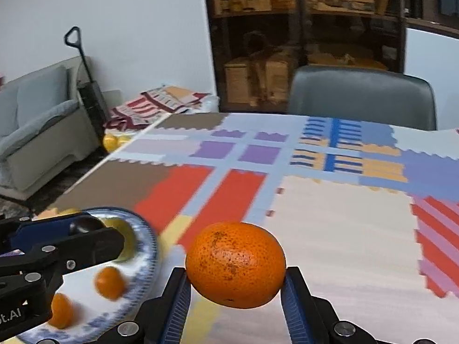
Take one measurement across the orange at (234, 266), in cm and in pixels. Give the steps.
Real size ≈ 3.4 cm
Edge pixels: (225, 306), (245, 223)
Apparent size = √((245 − 225)² + (306 − 223)²) = 85 px
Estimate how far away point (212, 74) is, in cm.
126.1
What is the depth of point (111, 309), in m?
0.245
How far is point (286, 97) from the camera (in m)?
1.311
